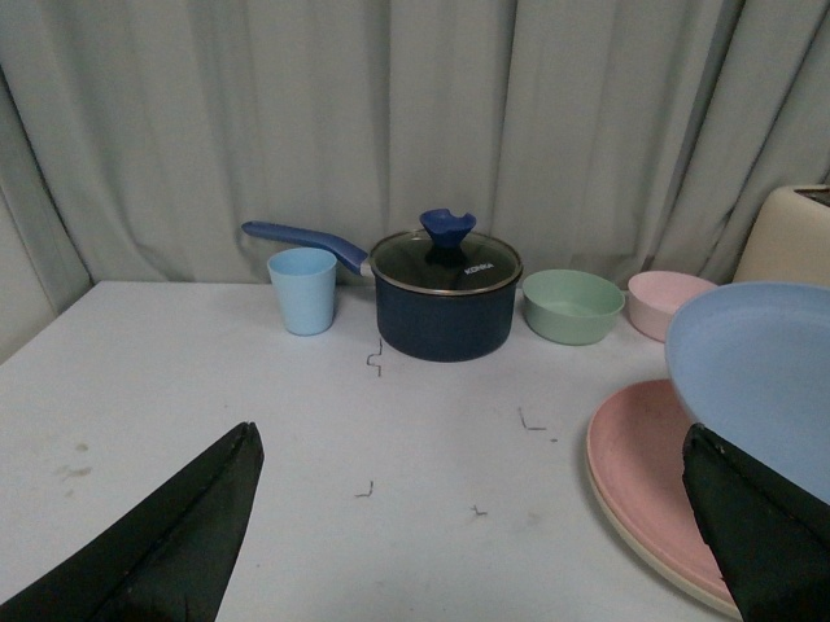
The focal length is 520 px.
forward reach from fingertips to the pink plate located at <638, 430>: 26 centimetres.
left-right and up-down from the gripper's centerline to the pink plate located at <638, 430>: Right 19 centimetres, down 24 centimetres.
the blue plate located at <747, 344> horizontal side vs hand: Right.
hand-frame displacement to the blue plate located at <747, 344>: Right 24 centimetres, down 14 centimetres, forward 25 centimetres.
